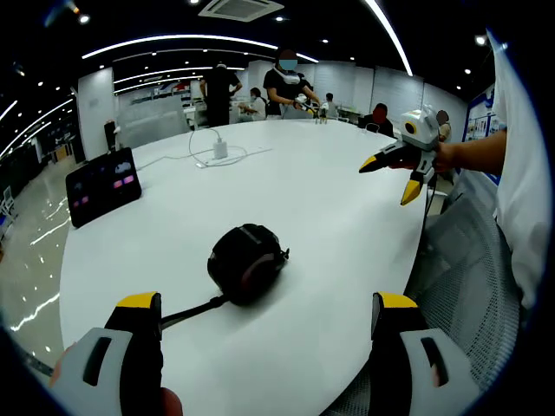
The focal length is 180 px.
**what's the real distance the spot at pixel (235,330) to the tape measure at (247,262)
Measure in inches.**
3.7 in

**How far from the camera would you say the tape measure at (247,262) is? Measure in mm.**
168 mm

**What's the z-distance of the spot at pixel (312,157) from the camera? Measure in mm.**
657 mm

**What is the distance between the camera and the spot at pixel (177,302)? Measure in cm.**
19.6 cm

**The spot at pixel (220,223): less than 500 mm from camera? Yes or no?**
yes

